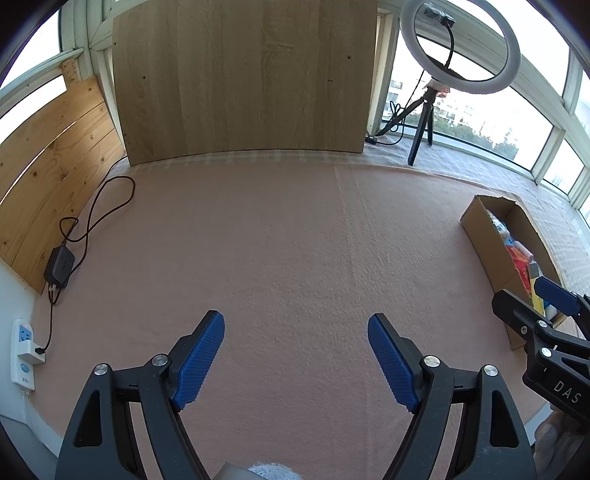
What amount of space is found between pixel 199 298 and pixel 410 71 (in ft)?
2.15

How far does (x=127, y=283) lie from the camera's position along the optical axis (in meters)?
0.25

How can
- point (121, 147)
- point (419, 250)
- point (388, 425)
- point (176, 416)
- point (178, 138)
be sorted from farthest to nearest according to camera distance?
point (121, 147) > point (178, 138) > point (419, 250) > point (388, 425) > point (176, 416)

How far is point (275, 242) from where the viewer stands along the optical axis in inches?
11.60

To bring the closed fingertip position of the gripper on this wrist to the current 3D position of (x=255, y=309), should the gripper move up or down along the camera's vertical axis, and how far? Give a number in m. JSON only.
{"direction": "down", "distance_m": 0.028}

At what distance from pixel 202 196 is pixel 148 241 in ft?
0.38

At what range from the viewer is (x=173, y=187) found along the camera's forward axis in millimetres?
362

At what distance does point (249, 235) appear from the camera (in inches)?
11.81

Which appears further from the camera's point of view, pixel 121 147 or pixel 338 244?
pixel 121 147

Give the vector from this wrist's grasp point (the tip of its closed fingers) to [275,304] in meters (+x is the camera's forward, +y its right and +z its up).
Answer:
(0.114, -0.022, -0.023)

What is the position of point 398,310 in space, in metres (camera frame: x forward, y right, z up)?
(0.242, 0.120, -0.068)

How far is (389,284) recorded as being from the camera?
0.860 feet

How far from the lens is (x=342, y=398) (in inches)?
7.32

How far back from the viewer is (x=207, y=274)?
10.36 inches

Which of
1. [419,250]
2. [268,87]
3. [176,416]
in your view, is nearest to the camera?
[176,416]

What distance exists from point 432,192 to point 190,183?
46.0 centimetres

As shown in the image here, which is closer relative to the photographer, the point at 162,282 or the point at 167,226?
the point at 162,282

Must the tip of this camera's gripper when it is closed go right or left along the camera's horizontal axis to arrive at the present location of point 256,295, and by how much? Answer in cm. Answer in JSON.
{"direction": "left", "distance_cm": 4.5}

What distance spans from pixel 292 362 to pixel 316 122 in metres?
0.41

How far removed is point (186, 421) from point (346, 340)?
190 mm

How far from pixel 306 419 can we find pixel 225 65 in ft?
1.77

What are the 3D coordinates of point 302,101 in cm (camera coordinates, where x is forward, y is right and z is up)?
(36.4, 1.1, 28.7)

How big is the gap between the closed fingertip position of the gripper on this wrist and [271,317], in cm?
11.4

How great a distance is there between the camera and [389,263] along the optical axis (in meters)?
0.28

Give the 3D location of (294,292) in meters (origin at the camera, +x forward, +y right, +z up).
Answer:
(0.254, -0.002, -0.046)

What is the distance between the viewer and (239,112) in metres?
0.37

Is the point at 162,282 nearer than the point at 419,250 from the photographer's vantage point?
Yes
